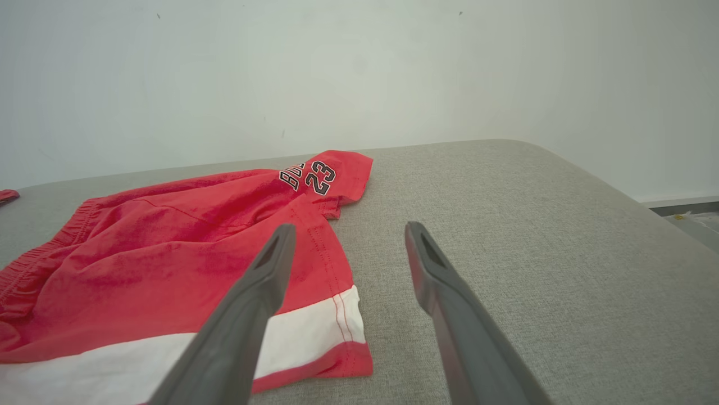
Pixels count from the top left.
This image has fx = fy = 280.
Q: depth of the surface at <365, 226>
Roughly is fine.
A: About 27cm
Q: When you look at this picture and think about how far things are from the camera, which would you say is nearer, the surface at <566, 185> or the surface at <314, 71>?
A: The surface at <566, 185>
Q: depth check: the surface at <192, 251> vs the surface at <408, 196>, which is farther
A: The surface at <408, 196>
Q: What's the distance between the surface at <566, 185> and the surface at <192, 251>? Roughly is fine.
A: About 41cm
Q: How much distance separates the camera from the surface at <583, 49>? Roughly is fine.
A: About 56cm
